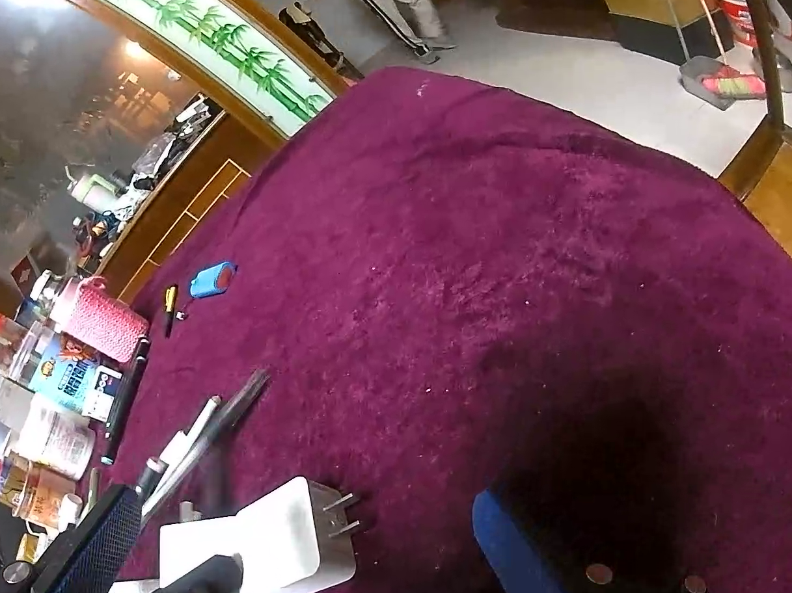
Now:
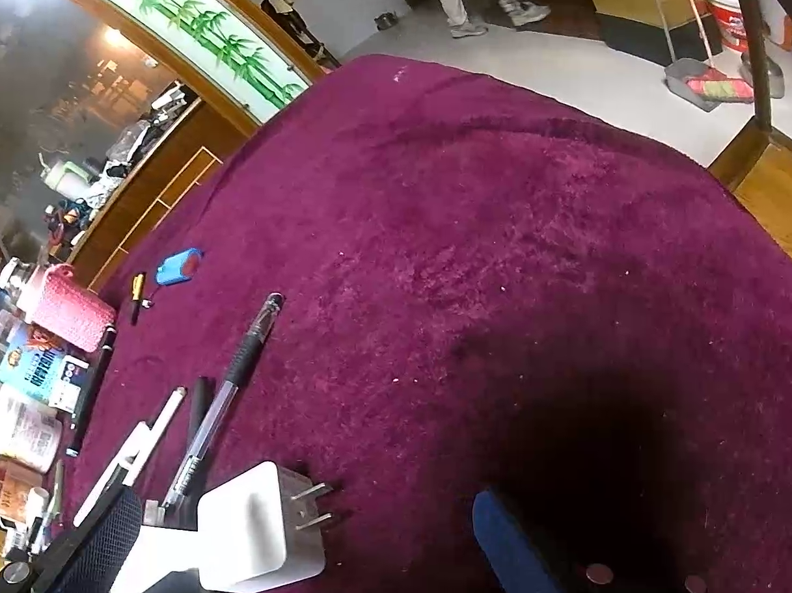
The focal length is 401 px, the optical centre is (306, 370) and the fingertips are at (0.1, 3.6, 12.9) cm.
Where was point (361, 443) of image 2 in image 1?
[396, 450]
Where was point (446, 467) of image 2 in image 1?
[473, 472]
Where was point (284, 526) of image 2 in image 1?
[317, 535]
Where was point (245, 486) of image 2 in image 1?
[285, 491]
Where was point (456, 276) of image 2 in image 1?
[484, 290]
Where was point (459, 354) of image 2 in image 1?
[486, 365]
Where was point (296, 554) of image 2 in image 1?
[328, 560]
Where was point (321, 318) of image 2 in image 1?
[356, 331]
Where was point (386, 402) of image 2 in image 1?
[419, 411]
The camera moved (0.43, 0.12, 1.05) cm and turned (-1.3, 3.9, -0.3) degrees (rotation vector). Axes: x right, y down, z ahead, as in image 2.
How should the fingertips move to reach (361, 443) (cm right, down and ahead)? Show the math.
In image 1: (396, 450)
Lens distortion: small
Without the rotation = (396, 450) rotated by (1.3, -3.9, 0.3) degrees = (367, 440)
Shift in x = 367 - 361 = 6 px, too small to triangulate
Depth ~ 15.7 cm
Right of the camera = (x - centre x) * depth / focal length = (361 - 306) * 15.7 / 401 = 2.2 cm
Down from the camera = (y - centre y) * depth / focal length = (443 - 370) * 15.7 / 401 = 2.9 cm
From the fingertips = (right, down, depth) - fingertips = (2.2, 2.9, 15.7) - (0.1, 3.6, 12.9) = (2.1, -0.7, 2.8) cm
Between the fingers? no
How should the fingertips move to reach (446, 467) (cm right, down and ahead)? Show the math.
In image 1: (473, 472)
Lens distortion: too large to triangulate
Depth ~ 12.7 cm
Right of the camera ~ 4.7 cm
Down from the camera ~ 3.3 cm
From the fingertips = (right, down, depth) - fingertips = (4.7, 3.3, 12.7) - (0.1, 3.6, 12.9) = (4.6, -0.3, -0.2) cm
Between the fingers? maybe
